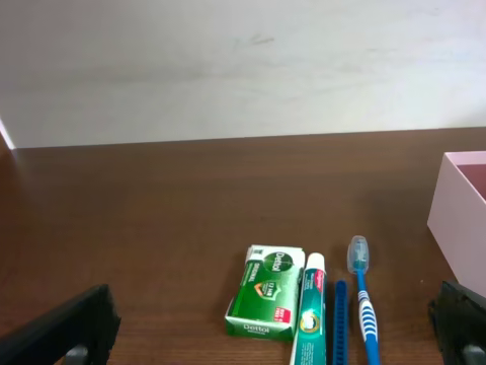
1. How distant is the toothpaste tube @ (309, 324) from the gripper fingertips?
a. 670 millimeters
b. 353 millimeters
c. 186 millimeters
c.
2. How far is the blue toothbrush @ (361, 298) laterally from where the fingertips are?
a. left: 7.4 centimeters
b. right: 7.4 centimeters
b.
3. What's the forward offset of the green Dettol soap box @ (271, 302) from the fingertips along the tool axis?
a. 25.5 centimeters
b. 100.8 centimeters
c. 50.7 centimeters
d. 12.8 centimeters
d.
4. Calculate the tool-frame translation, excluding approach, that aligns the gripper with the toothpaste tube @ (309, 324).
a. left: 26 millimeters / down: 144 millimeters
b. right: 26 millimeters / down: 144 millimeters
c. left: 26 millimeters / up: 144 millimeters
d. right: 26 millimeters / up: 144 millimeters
b.
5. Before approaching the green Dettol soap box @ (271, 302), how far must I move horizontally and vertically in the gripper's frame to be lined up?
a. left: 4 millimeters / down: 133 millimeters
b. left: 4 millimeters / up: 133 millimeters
a.
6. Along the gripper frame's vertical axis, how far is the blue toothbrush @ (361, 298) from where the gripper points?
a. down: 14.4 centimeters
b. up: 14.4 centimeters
a.
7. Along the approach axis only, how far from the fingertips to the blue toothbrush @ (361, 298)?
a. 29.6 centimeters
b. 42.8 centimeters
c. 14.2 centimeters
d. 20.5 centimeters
c.
